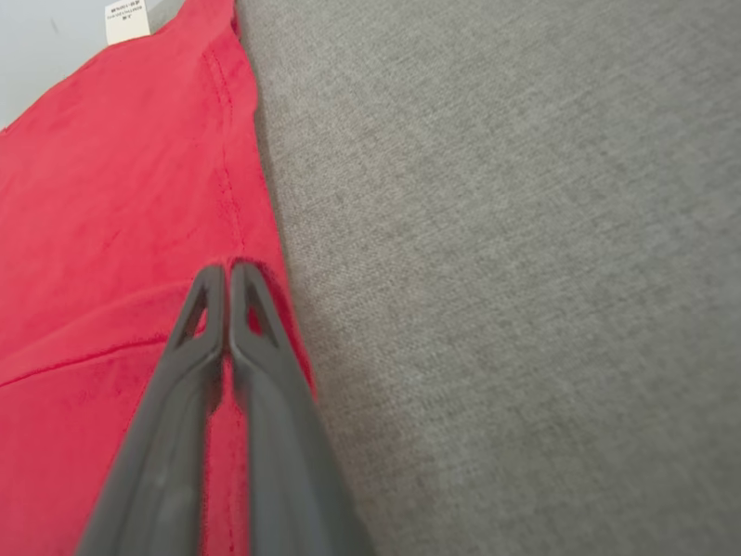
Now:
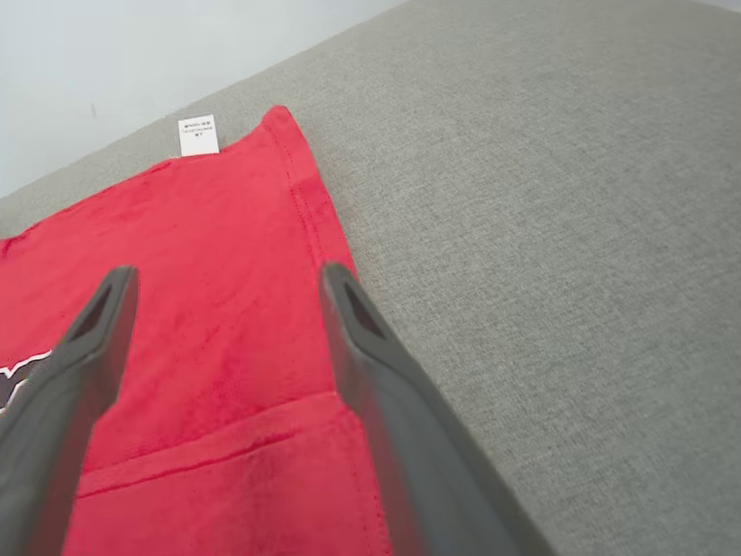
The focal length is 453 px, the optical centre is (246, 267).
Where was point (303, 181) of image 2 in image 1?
moved
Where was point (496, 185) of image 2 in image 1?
out of view
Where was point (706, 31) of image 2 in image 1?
out of view
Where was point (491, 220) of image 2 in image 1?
out of view
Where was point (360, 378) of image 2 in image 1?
on the gripper
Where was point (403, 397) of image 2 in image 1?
on the gripper
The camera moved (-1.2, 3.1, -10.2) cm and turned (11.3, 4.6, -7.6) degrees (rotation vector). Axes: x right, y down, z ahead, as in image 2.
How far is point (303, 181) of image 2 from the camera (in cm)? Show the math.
Same point in image 1: it moved, so can't triangulate
Estimated depth ≈ 24.7 cm
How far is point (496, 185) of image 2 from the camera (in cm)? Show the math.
Same point in image 1: out of view, so can't triangulate
Estimated depth ≈ 20.8 cm
